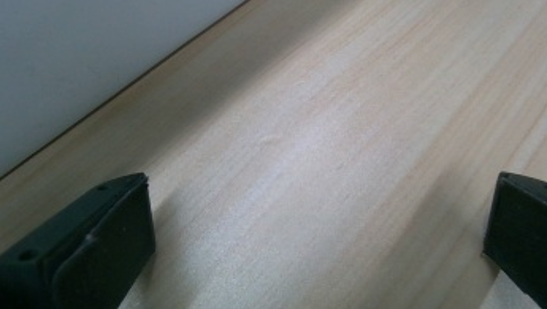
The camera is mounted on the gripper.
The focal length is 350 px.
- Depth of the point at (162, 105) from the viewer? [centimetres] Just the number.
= 11.6
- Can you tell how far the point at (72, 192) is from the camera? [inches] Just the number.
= 4.1
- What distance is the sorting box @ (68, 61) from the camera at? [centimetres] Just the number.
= 9.1
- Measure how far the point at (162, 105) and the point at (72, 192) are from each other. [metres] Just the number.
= 0.038
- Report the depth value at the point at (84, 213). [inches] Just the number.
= 2.6
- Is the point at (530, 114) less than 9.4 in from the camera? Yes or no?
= Yes.
